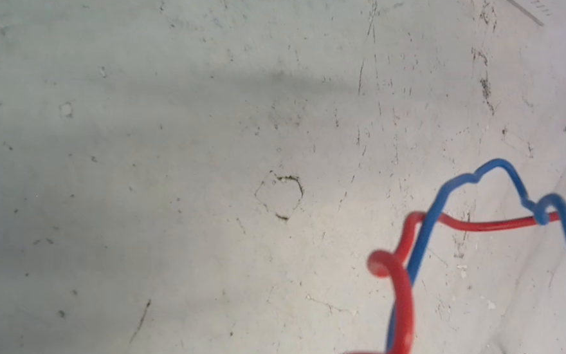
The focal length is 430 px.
[request] How far from the camera would you say point (551,82) is?
[reply] 15.9 in
[request] In terms of distance from the camera, by what margin does point (449,29) exceed point (378,96)?
[reply] 2.4 in
[request] What's the z-distance of point (121,72) from the camera?
[reply] 6.4 in
[request] Give the depth of point (385,289) relative to the camera.
[reply] 8.5 in
[request] Is the gap between the camera and point (433,43) smaller than 6 in?
[reply] No
[request] From the camera's point of view, is point (63,105) more than 4 in away?
[reply] Yes
